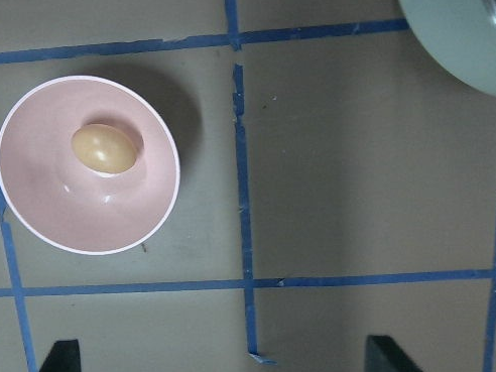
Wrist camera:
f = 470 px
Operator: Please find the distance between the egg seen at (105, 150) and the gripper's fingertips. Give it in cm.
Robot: Approximately 26.6 centimetres.
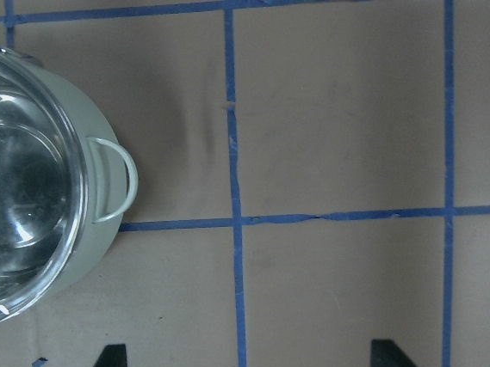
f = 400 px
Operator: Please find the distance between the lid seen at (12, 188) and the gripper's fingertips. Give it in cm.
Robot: Approximately 34.7 centimetres.
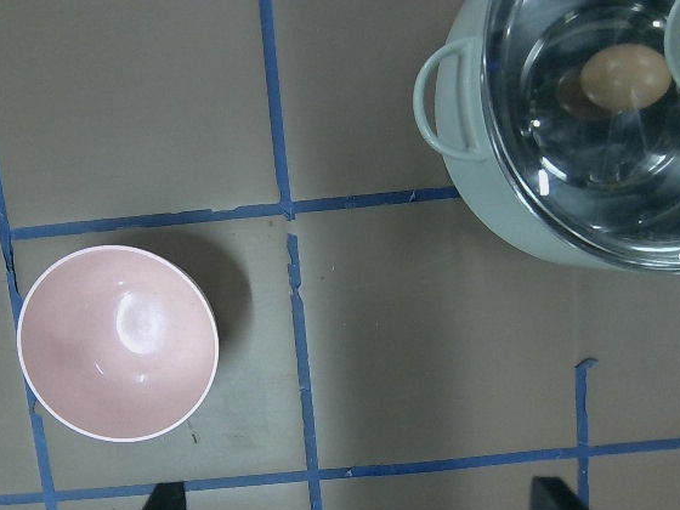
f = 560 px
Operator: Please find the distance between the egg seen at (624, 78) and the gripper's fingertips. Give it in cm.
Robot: Approximately 34.5 centimetres.
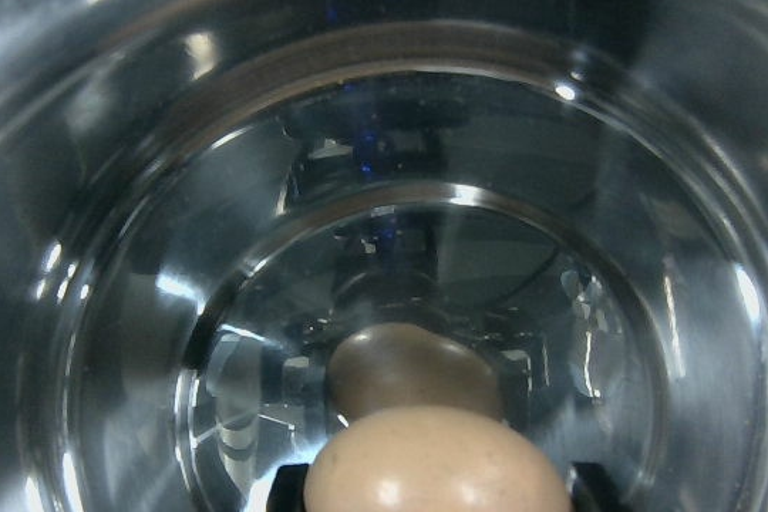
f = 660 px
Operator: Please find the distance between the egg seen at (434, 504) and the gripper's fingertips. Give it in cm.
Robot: Approximately 4.3 centimetres.
